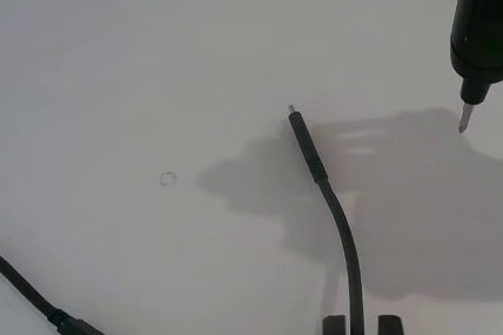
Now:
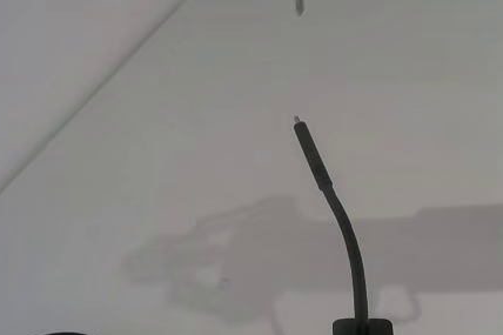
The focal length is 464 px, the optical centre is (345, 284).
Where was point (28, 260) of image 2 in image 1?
out of view
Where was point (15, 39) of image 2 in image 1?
out of view
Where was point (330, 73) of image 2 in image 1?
out of view
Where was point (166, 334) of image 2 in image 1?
[77, 242]
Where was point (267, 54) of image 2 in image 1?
out of view
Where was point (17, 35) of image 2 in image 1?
out of view
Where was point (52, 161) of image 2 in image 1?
out of view
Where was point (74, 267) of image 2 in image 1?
out of view
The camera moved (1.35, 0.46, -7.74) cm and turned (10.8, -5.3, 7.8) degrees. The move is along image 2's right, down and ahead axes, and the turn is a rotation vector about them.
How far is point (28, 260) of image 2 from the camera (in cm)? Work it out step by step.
In image 1: out of view, so can't triangulate
Depth by eye ~ 35.5 cm
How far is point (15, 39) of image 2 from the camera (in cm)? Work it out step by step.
In image 1: out of view, so can't triangulate
Depth by eye ~ 42.4 cm
